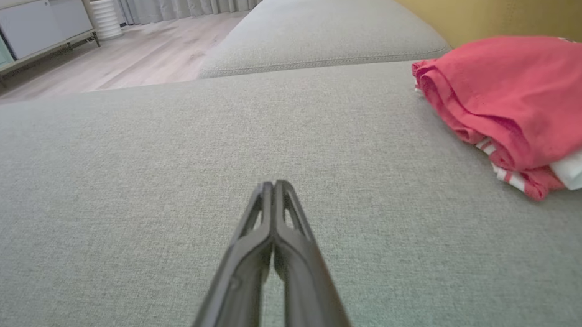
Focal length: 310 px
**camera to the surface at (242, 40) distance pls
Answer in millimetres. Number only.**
713

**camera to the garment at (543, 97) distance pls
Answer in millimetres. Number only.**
217

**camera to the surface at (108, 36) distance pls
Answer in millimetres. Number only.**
2929

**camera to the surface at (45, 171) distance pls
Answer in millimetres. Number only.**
272

